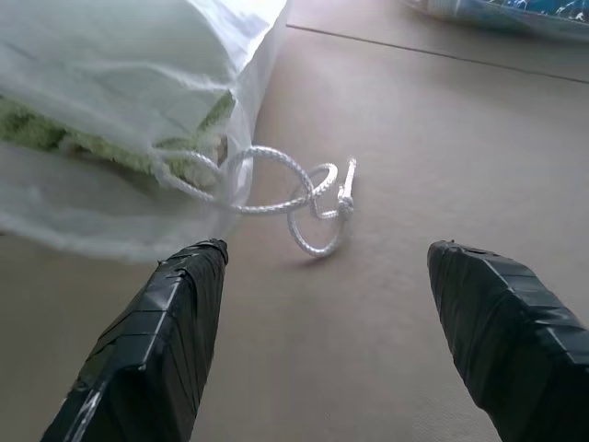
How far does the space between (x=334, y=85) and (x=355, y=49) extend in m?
0.045

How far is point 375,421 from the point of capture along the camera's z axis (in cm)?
10.4

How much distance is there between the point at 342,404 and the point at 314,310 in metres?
0.032

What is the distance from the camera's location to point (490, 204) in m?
0.154

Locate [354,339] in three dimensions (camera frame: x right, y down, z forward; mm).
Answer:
(22, 40, 122)

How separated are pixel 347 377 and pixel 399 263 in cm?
4.8

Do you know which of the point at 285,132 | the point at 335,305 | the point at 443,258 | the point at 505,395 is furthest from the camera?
the point at 285,132

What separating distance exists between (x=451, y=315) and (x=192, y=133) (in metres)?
0.090

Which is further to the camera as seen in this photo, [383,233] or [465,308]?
[383,233]

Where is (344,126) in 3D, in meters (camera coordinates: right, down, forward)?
(0.029, -0.050, 0.192)

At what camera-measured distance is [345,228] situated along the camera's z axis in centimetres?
15.2

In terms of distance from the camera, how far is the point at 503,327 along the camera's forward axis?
65 millimetres

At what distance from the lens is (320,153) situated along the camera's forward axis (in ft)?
0.590

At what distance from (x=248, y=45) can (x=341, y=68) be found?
4.12 inches

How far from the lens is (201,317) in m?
0.076

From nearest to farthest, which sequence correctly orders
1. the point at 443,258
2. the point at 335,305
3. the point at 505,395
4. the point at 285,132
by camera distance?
1. the point at 505,395
2. the point at 443,258
3. the point at 335,305
4. the point at 285,132

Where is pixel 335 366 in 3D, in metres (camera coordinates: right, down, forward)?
(0.015, 0.046, 0.116)

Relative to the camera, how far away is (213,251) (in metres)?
0.092

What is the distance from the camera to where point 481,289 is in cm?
7.3

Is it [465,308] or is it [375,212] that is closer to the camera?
[465,308]

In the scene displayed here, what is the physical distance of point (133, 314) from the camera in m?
0.062

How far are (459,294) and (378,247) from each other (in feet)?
0.208
